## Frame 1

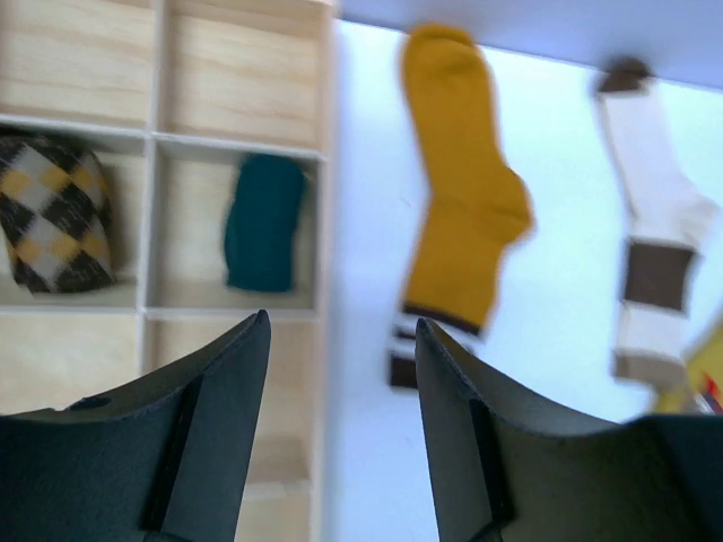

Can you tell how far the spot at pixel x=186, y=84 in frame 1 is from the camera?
Approx. 12.4 inches

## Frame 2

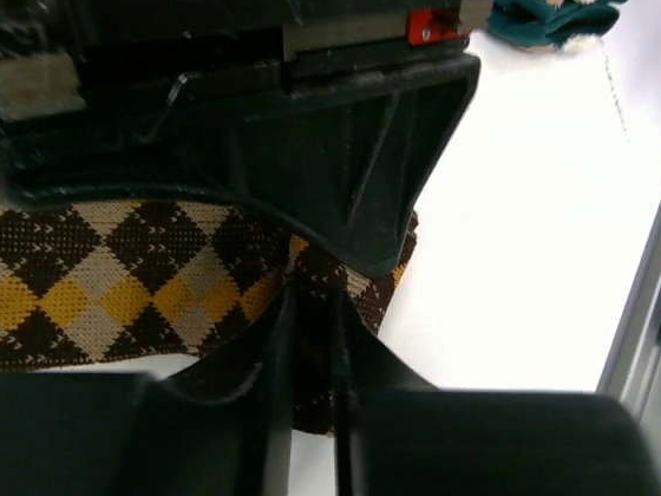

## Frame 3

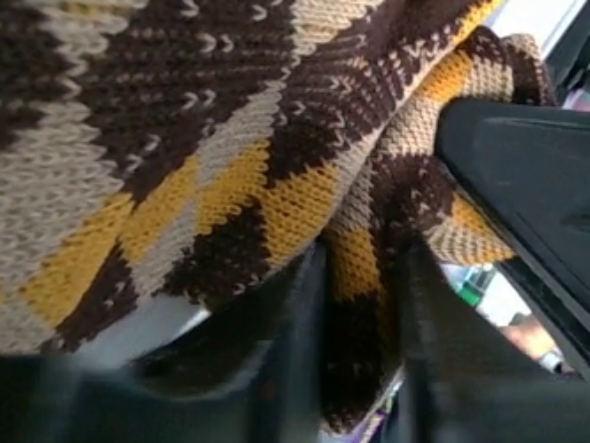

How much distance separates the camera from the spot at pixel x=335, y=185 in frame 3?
Approx. 4.6 inches

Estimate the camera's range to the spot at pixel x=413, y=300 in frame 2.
Approx. 7.7 inches

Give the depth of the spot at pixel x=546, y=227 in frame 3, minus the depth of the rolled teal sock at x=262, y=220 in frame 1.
-6.3 inches

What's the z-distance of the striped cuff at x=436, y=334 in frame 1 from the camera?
Approx. 5.0 inches

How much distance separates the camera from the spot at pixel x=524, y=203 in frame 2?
Approx. 8.8 inches

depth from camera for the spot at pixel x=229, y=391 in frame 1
Approx. 4.1 inches

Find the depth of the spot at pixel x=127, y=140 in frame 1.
Approx. 10.9 inches

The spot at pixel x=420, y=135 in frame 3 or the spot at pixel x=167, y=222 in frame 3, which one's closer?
The spot at pixel x=167, y=222 in frame 3

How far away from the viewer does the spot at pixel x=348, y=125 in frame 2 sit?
Approx. 4.0 inches

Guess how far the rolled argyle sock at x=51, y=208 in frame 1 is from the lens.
Approx. 9.5 inches

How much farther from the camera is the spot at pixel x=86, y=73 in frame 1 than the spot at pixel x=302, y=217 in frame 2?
7.2 inches

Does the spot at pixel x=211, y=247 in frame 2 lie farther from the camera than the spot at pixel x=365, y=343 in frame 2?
Yep

